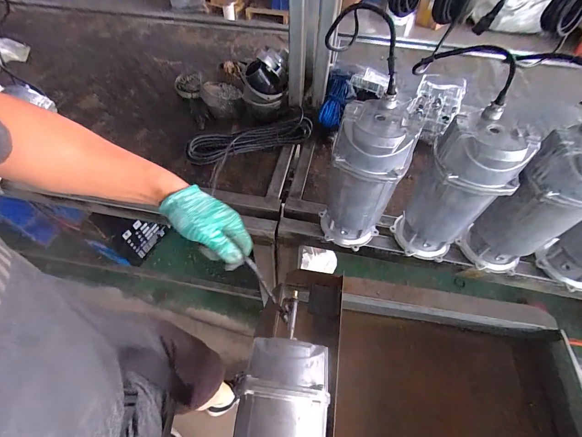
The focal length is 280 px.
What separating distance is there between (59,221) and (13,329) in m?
1.178

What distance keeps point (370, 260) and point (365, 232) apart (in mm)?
748

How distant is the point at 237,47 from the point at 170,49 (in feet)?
1.186

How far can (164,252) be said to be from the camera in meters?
1.654

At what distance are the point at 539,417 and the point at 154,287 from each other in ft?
4.706

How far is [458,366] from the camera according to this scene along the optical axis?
2.160 feet

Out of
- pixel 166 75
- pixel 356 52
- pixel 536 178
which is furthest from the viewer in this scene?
pixel 356 52

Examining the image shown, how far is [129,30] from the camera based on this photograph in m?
1.416

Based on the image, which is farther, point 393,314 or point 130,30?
point 130,30

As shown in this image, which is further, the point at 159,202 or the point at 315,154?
the point at 315,154

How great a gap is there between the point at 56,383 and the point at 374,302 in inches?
20.53

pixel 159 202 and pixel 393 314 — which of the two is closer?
pixel 159 202

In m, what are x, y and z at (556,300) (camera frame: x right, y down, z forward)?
(1.186, 0.368, 1.272)

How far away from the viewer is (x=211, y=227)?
14.79 inches

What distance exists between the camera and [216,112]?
0.927 meters

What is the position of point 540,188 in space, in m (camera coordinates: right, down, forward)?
(0.401, -0.048, 0.458)

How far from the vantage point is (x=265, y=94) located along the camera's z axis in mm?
818

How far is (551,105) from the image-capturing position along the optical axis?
1.061 meters

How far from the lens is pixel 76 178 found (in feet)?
1.168

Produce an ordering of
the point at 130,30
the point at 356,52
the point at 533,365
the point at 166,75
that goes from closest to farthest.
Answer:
the point at 533,365 → the point at 166,75 → the point at 356,52 → the point at 130,30

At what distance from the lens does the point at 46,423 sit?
0.221 meters

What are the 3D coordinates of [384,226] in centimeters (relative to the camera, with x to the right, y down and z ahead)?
(22.4, 1.8, 68.2)

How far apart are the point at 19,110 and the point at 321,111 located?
677 mm
